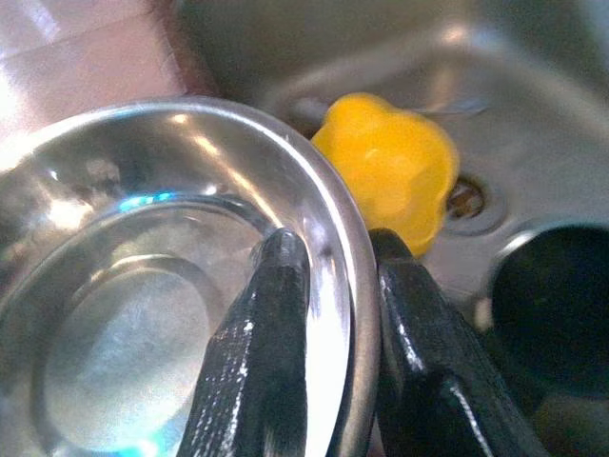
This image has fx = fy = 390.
> Is the point at [418, 266] more distant from the camera than 170 mm?
No.
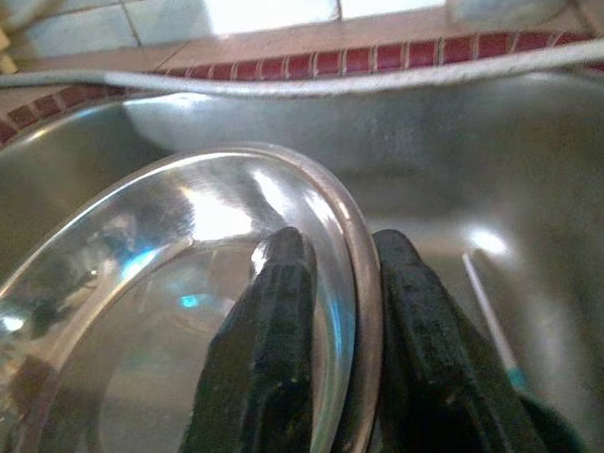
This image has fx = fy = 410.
> Is the point at [417, 10] more distant from the camera than 400 mm?
No.
